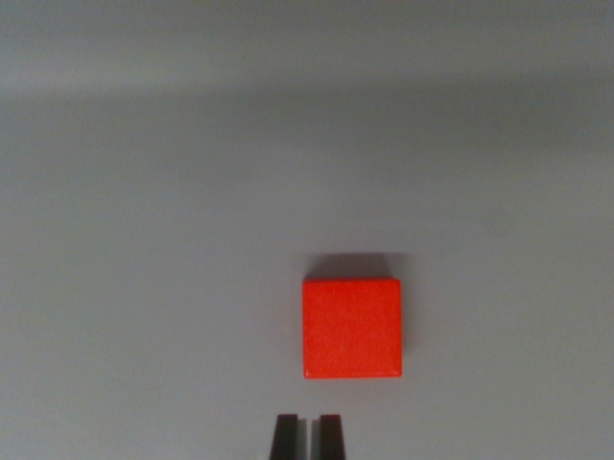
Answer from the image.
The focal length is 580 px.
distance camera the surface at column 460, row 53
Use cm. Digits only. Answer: 28
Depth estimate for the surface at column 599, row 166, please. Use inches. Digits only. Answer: 11
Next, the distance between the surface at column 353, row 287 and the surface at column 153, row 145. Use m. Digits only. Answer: 0.12
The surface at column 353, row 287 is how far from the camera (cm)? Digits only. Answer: 26
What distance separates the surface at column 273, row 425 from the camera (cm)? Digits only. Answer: 28
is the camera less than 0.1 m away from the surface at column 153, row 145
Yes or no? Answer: no
